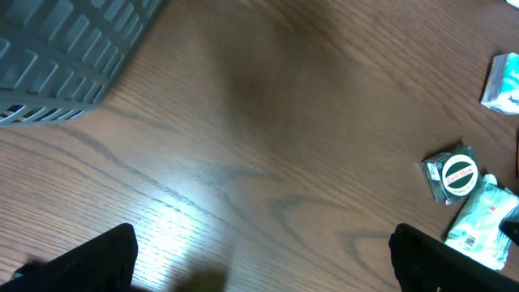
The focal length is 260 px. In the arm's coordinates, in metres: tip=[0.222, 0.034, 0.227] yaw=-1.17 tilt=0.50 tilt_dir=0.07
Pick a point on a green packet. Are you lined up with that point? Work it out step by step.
Green packet: pixel (451, 169)
Going straight down, the gripper lands at: (227, 175)
Error right in the picture ~ 0.297 m
Error up in the picture ~ 0.009 m
Picture right, in the arm's axes = (cos(yaw), sin(yaw)) = (cos(-1.17), sin(-1.17)) = (0.390, -0.921)
Picture up, in the arm's axes = (-sin(yaw), cos(yaw)) = (0.921, 0.390)
Move = error right * picture right + error up * picture up = 0.297 * (0.390, -0.921) + 0.009 * (0.921, 0.390) = (0.124, -0.270) m
New position = tip + move = (0.222, 0.034) + (0.124, -0.270) = (0.346, -0.236) m
Distance to move = sqrt(0.124**2 + (-0.270)**2) = 0.297 m
Lined up (within 0.02 m)? 0.297 >= 0.02, so no
